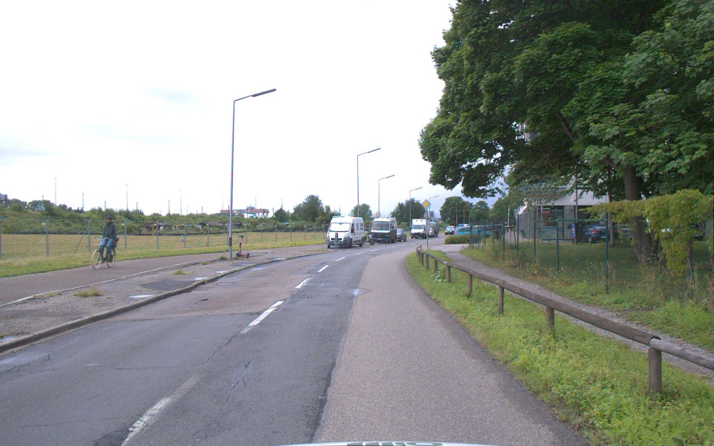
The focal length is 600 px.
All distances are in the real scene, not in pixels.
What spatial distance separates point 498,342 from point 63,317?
813 cm

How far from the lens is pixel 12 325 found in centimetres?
1035

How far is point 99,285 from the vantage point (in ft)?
56.7

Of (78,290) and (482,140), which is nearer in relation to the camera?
(78,290)

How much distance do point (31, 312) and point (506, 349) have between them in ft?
31.7

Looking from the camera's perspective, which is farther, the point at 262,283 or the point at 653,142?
the point at 262,283

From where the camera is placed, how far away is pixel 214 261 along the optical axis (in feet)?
99.3

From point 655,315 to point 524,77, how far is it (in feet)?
29.4

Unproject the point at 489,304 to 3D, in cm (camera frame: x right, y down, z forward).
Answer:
(236, 151, 1119)

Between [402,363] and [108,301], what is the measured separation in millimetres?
9541

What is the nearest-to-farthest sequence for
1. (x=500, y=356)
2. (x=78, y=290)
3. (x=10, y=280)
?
1. (x=500, y=356)
2. (x=78, y=290)
3. (x=10, y=280)

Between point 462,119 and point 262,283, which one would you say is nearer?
point 262,283

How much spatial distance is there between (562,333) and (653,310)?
3131 mm

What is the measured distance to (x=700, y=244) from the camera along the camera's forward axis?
911 cm

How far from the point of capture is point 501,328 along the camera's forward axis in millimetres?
8202

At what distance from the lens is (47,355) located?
26.0ft

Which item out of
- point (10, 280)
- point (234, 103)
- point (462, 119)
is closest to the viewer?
point (10, 280)

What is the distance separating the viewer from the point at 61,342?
890cm

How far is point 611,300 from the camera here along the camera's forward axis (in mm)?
10720

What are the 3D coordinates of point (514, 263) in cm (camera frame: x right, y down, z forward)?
(530, 147, 2101)

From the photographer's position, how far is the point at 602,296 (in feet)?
37.6

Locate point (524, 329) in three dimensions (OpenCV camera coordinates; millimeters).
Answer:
(2052, 1326, 7611)

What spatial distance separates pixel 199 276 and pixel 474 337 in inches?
589
